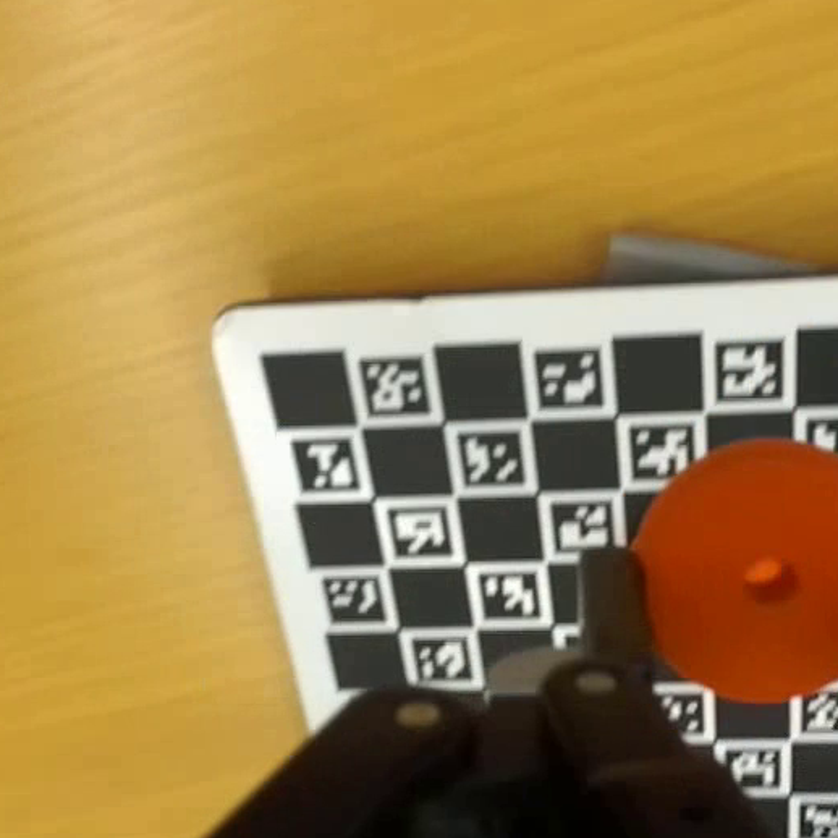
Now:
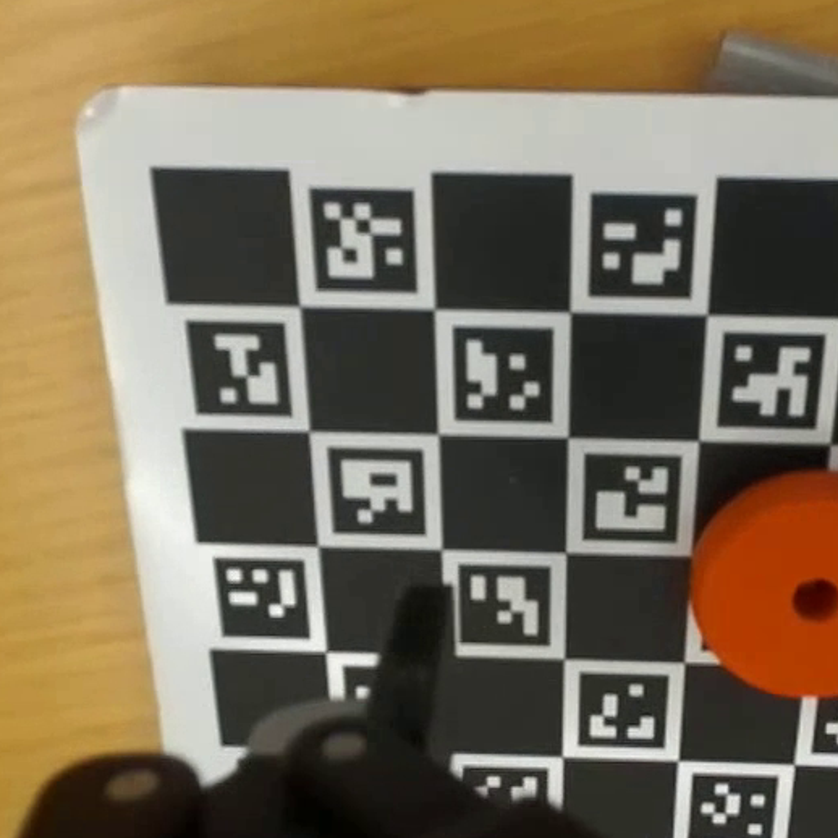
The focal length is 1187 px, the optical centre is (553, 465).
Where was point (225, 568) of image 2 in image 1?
[329, 583]
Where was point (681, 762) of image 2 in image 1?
hidden
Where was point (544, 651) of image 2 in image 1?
[538, 622]
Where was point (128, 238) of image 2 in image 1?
[249, 395]
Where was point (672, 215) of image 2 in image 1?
[586, 360]
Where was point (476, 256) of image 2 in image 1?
[466, 391]
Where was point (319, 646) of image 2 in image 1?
[393, 627]
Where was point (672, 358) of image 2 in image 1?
[598, 443]
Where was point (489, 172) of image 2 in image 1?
[468, 343]
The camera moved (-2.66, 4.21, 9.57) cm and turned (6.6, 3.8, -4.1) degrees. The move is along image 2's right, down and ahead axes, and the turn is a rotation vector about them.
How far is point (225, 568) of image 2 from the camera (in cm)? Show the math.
Same point in image 1: (329, 583)
Lens distortion: small
Without the rotation = (329, 583) rotated by (-6.6, -3.8, 4.1) degrees = (228, 706)
Parallax in y = 706 - 568 = 138 px
Pixels from centre = 706 - 465 = 241 px
Depth = (focal length * move down - pixels from centre * move ahead) / parallax = (1187 * 4.21 - 241 * 9.57) / 138 = (4997.27 - 2306.37) / 138 = 2690.9 / 138 = 19.5 cm
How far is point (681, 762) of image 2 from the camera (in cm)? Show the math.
Same point in image 1: hidden, so can't triangulate
Estimated depth ~ 20.6 cm
